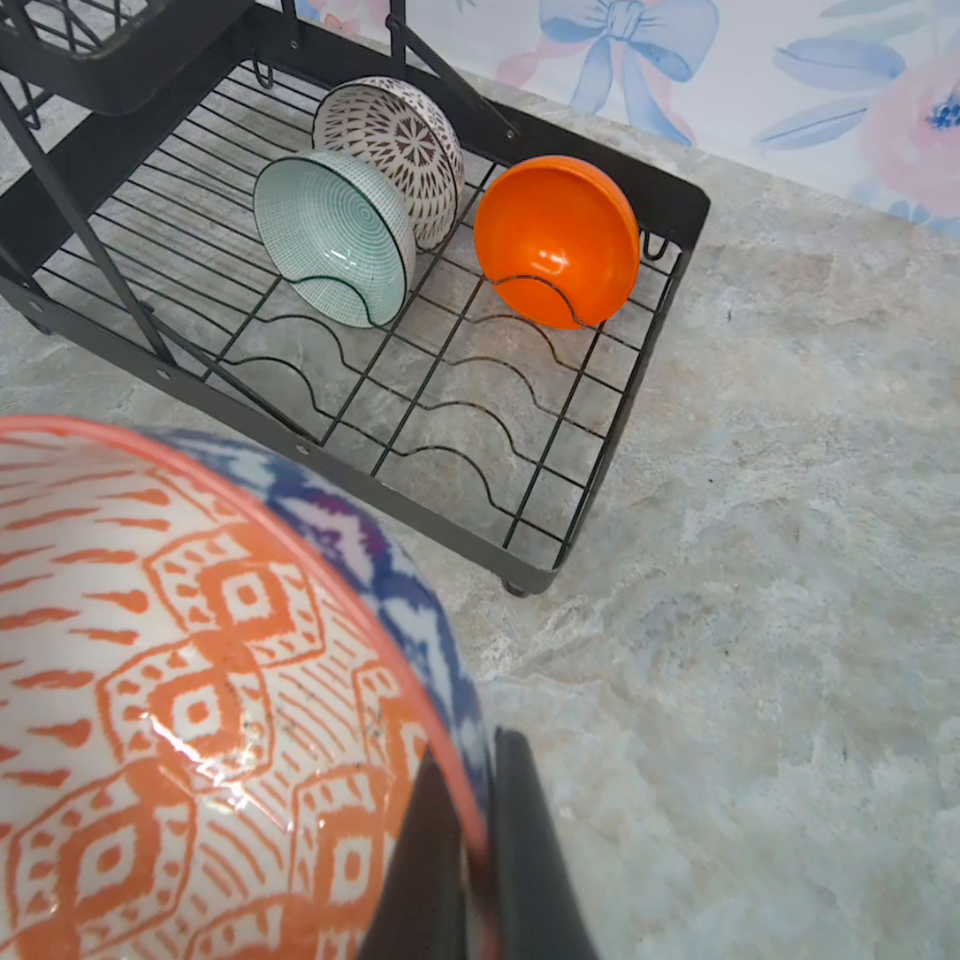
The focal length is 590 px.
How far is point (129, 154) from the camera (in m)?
0.440
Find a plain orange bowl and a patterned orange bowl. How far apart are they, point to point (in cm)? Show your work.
Plain orange bowl: at (555, 217), depth ≈ 39.1 cm
Patterned orange bowl: at (142, 714), depth ≈ 13.3 cm
Difference across the image ≈ 23.0 cm
Depth difference = 39.1 - 13.3 = 25.8 cm
Straight-line distance = sqrt(difference across the image^2 + depth difference^2) = sqrt(23.0^2 + 25.8^2) = 34.6 cm
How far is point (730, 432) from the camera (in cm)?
41.4
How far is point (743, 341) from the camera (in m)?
0.446
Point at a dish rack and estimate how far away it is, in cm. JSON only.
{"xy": [460, 413], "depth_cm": 40.4}
